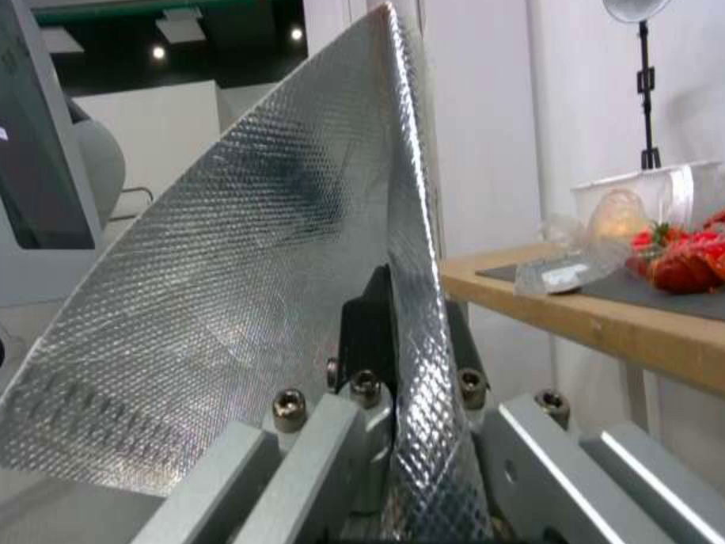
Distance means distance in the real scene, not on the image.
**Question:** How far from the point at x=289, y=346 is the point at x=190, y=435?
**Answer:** My estimate is 0.049 meters.

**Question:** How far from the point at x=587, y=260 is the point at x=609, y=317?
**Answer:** My estimate is 0.214 meters.

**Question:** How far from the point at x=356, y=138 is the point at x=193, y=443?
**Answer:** My estimate is 0.115 meters.

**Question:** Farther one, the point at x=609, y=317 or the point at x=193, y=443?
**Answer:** The point at x=609, y=317 is more distant.

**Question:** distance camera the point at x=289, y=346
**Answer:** 0.176 meters, roughly.

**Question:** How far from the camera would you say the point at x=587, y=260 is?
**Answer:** I'd say 0.483 meters.

